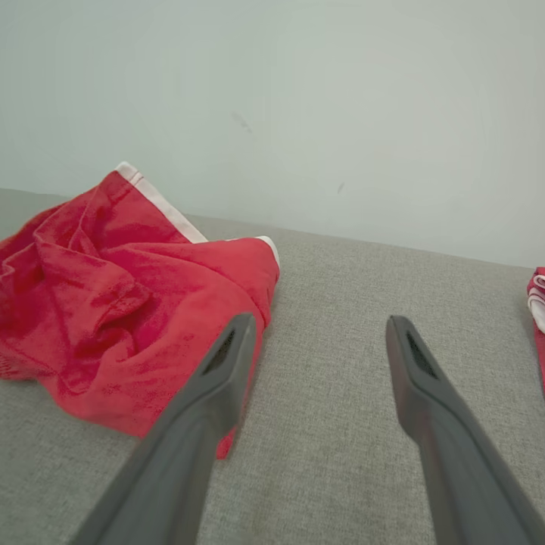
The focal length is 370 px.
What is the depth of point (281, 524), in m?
0.164
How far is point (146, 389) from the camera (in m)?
0.182
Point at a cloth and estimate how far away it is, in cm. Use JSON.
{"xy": [101, 297], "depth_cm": 20.4}
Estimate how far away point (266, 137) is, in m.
0.578
